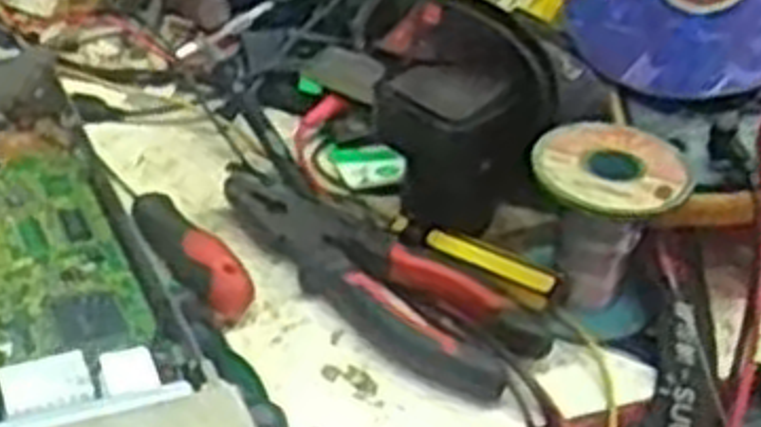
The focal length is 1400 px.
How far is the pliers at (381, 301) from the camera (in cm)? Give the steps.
Edge pixels: (238, 219), (503, 362)
Physical size parallel to the image plane ≈ 12.5 cm
Size in pixels = √((503 − 238)² + (362 − 219)²) = 301 px
Distance = focal length × physical size ÷ size in pixels = 1400 × 12.5 ÷ 301 = 58.1 cm
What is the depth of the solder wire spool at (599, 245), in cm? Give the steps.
Edge pixels: (608, 121), (608, 341)
Physical size parallel to the image plane ≈ 8.8 cm
Size in pixels = 341 − 121 = 220 px
Distance = focal length × physical size ÷ size in pixels = 1400 × 8.8 ÷ 220 = 56.0 cm
